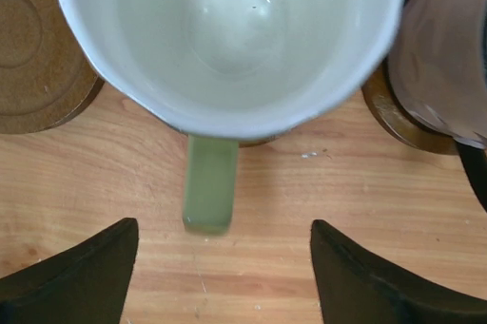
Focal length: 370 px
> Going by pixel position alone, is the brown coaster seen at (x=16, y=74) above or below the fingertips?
Above.
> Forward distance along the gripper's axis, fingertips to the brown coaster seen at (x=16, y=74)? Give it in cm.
8.8cm.
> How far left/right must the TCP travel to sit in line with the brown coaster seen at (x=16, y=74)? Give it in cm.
Left: 11.2cm.
